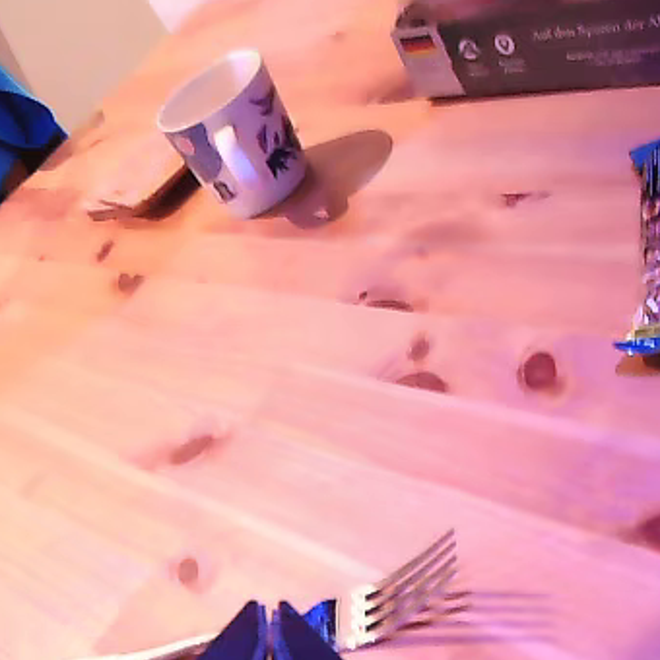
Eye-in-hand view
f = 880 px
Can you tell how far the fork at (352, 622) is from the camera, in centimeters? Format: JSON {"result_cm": 36.0}
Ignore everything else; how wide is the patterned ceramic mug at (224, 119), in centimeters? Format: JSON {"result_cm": 7.6}
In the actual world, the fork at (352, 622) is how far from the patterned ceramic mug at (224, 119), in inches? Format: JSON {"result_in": 14.1}
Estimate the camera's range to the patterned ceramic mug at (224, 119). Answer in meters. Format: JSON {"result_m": 0.573}
